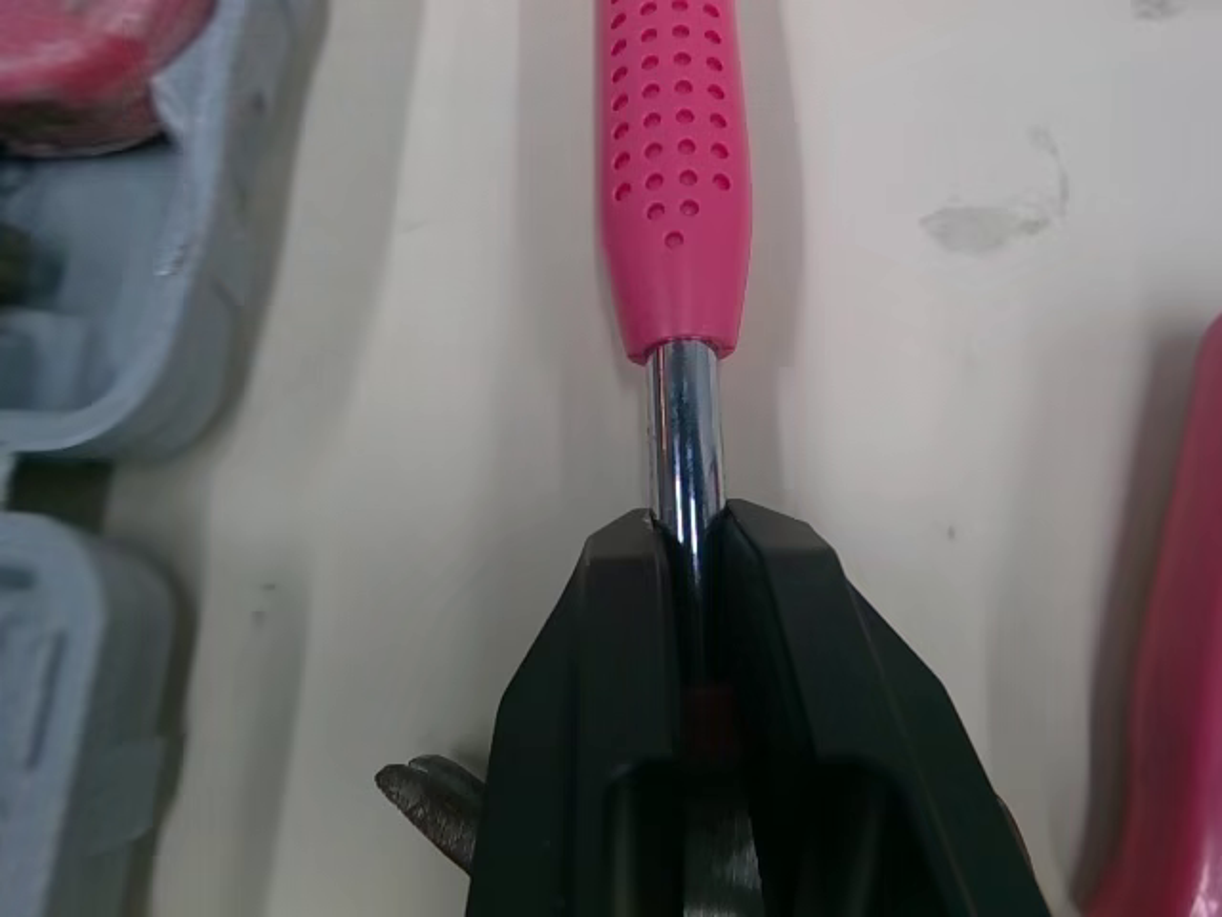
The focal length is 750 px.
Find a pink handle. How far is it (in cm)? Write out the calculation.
Location: (676, 167)
Endpoints: (602, 180), (749, 180)
Size in pixels = 749 - 602 = 147 px
Actual size ~ 2.0 cm
Distance = focal length * actual size / size in pixels = 750 * 2.0 / 147 = 10.2 cm
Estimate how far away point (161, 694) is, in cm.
9.8
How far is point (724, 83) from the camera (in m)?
0.106
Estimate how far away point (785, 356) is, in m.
0.108
